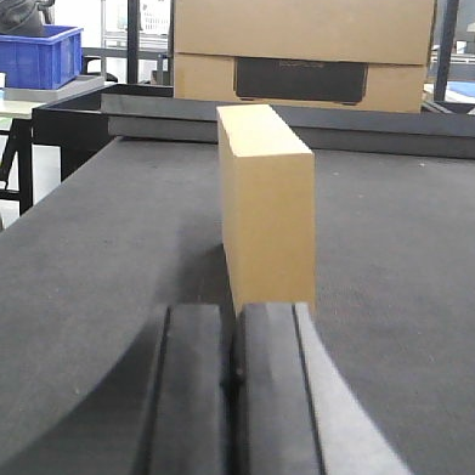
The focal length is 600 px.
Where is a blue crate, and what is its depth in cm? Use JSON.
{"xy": [34, 63], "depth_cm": 170.7}
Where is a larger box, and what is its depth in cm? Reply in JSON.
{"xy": [339, 46], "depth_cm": 103.9}
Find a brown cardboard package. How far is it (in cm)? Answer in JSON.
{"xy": [266, 164], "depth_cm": 38.1}
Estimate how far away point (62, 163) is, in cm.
116.7
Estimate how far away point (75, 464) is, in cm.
7.0
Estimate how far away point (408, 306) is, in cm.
51.8
